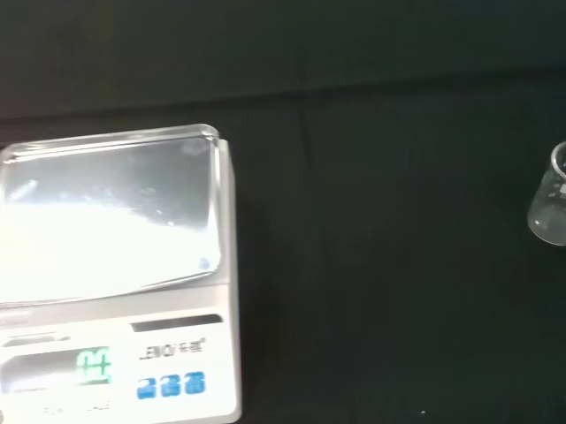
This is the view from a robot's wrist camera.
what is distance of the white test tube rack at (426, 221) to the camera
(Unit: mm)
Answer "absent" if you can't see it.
absent
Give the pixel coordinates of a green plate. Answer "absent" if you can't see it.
absent
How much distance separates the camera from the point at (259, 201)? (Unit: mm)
508 mm from the camera.
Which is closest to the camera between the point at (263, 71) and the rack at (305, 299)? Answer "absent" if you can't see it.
absent
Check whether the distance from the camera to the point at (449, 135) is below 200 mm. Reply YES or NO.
NO
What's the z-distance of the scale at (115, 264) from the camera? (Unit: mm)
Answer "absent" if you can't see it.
Around 388 mm.
